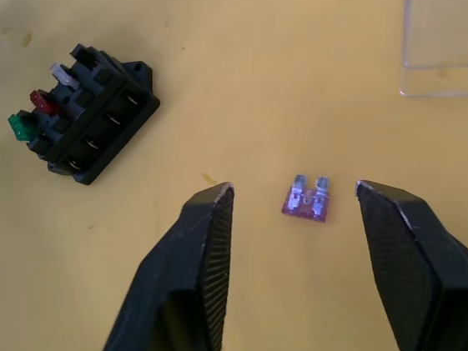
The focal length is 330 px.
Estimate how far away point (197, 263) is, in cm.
6.1
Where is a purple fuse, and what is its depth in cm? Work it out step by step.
Location: (308, 200)
Edges: (287, 192), (328, 200)
Apparent size = sqrt((328 - 287)^2 + (200 - 192)^2) = 42 px
Real size ≈ 1.7 cm
Distance from the camera = focal length * real size / apparent size = 330 * 1.7 / 42 = 13.4 cm
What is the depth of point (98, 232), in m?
0.170
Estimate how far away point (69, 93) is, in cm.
17.2
